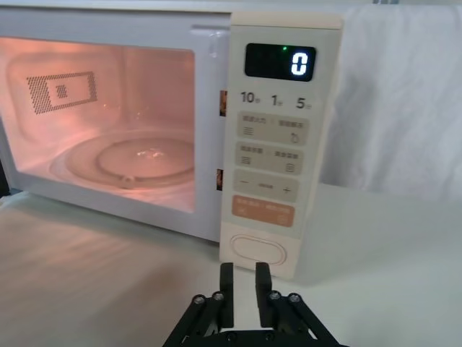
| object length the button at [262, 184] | 5.7 cm |
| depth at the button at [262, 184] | 25.6 cm |
